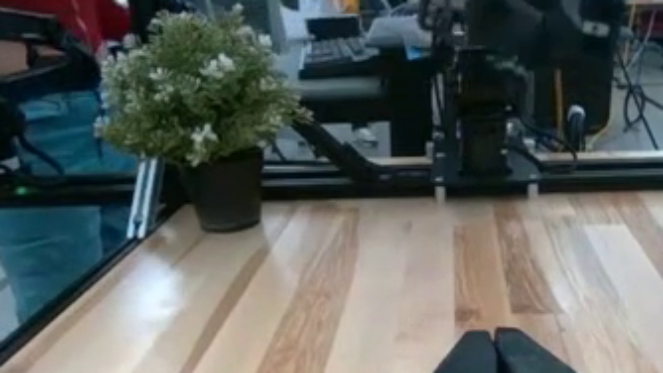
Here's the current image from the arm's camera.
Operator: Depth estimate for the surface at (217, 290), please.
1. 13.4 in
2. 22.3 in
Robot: 2
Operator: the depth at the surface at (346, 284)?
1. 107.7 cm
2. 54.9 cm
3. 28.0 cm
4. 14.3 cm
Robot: 2
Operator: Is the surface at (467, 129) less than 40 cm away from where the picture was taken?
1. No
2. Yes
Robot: 1
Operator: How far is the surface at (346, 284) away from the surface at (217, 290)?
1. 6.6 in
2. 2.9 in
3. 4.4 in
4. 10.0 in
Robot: 3
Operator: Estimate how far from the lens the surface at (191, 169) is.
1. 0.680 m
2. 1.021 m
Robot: 1
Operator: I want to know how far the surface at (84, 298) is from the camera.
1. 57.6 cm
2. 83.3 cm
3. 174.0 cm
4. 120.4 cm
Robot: 1
